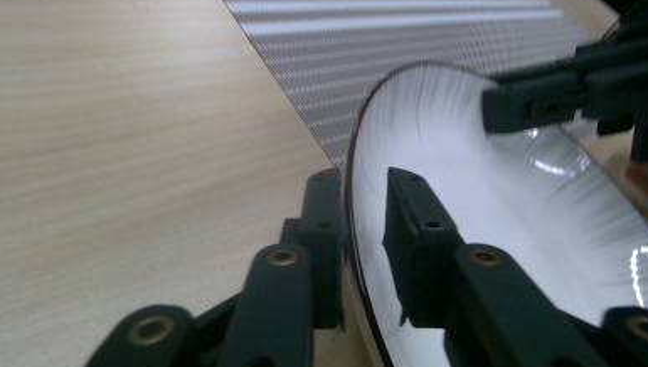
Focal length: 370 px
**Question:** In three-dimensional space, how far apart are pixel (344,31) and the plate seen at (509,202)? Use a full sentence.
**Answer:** Going straight from pixel (344,31) to the plate seen at (509,202) covers 16.6 centimeters.

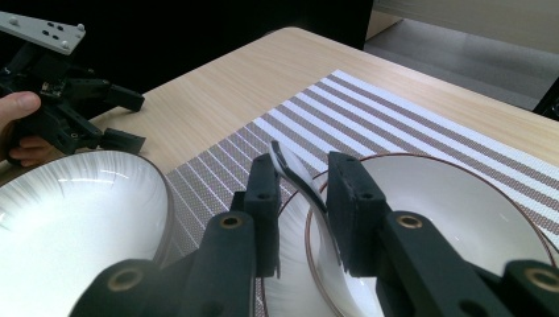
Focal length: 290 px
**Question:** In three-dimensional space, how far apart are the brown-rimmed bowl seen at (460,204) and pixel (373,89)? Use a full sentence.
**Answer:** Going straight from the brown-rimmed bowl seen at (460,204) to pixel (373,89) covers 21.7 centimeters.

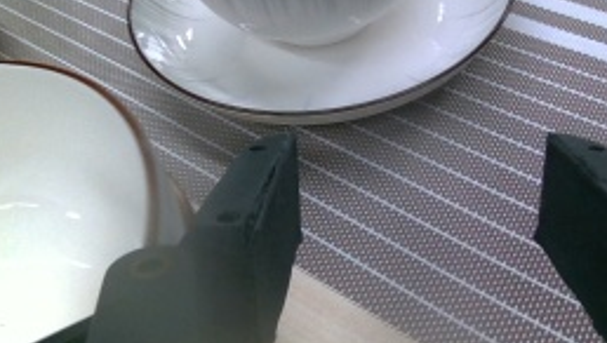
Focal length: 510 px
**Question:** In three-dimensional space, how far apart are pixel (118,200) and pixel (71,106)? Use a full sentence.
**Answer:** Going straight from pixel (118,200) to pixel (71,106) covers 2.6 centimeters.

